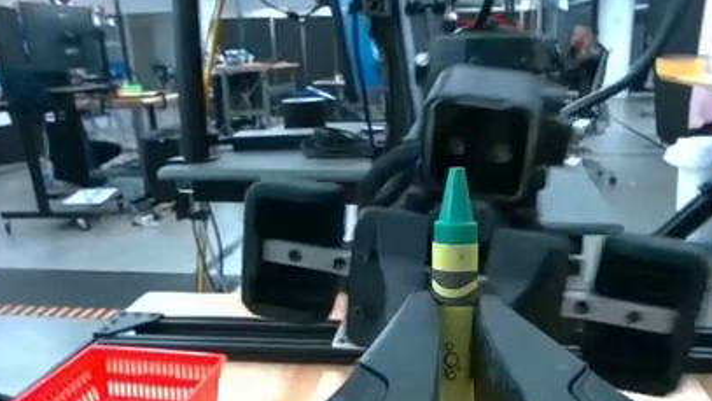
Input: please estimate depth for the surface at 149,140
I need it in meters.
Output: 4.52
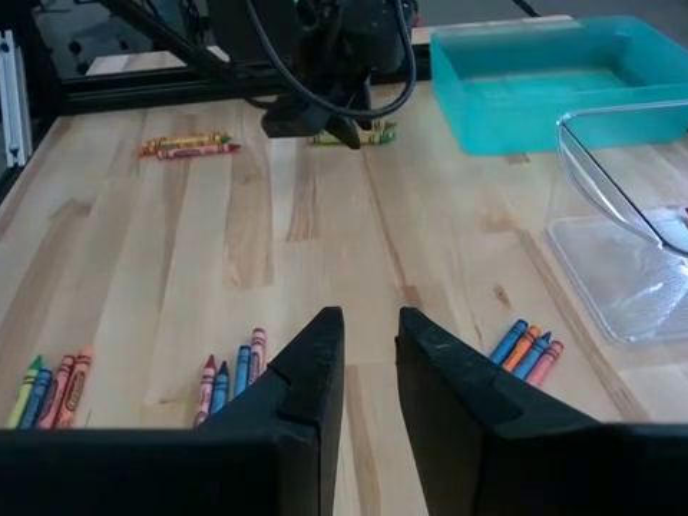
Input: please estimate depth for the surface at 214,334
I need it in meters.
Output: 0.34
